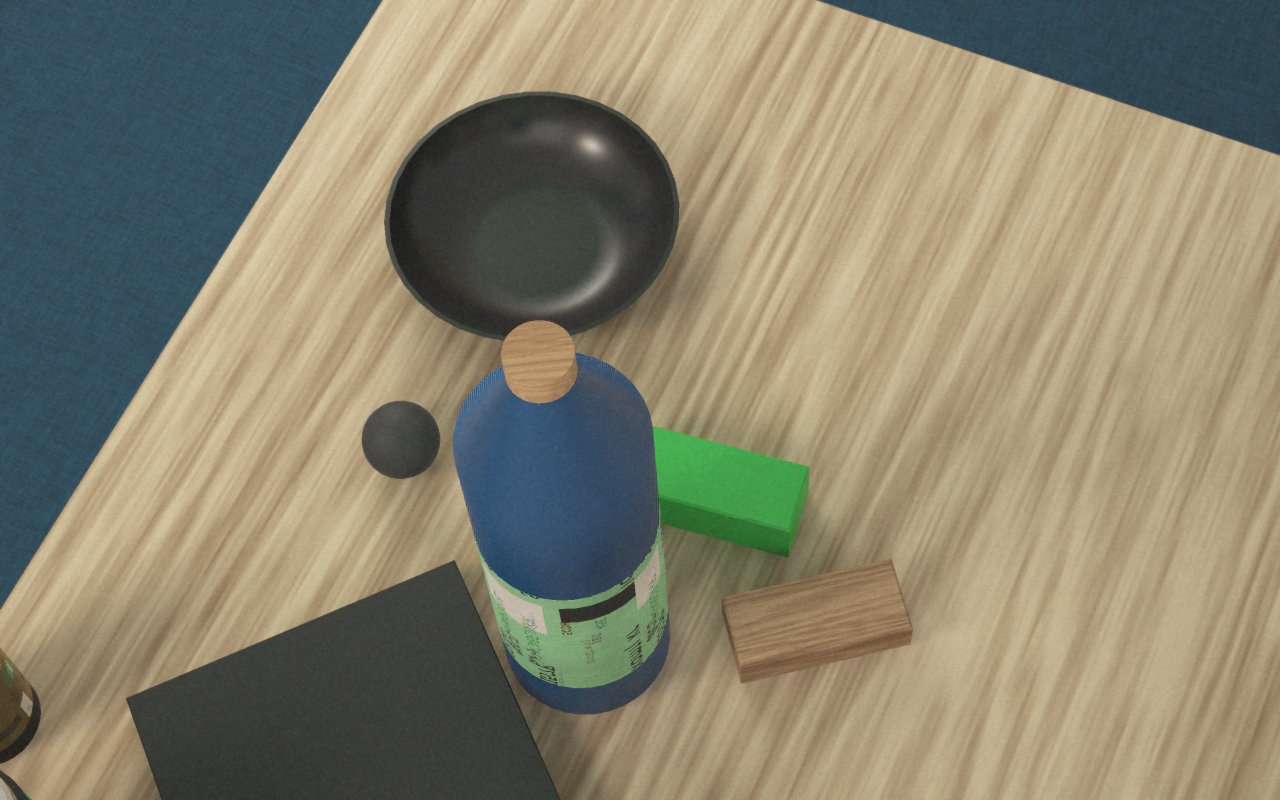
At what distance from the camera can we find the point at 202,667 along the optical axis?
115.0 cm

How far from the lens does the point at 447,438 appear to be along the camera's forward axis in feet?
4.036

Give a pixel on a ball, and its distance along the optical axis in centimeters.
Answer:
(400, 439), 118.5 centimeters

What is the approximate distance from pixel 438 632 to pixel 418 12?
421 mm

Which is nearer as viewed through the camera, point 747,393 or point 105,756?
point 105,756

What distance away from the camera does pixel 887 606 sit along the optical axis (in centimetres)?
114.6

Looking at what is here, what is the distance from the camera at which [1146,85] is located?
213.5 centimetres

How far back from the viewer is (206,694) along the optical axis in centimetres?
114.3

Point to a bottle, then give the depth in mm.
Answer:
(567, 521), 944 mm

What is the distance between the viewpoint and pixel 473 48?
1.354 meters

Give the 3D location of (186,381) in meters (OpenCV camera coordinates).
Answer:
(-0.257, -0.010, 1.254)

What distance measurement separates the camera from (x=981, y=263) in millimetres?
1267

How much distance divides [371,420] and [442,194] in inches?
6.46

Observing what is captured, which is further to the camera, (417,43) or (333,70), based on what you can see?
(333,70)

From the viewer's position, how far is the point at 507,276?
1.272m

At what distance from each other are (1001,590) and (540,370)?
1.251ft

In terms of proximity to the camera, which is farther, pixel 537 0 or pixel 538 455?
pixel 537 0

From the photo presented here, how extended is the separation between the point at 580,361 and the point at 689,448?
0.840 feet

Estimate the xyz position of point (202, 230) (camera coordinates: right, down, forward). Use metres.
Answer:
(-0.416, -0.161, 2.105)
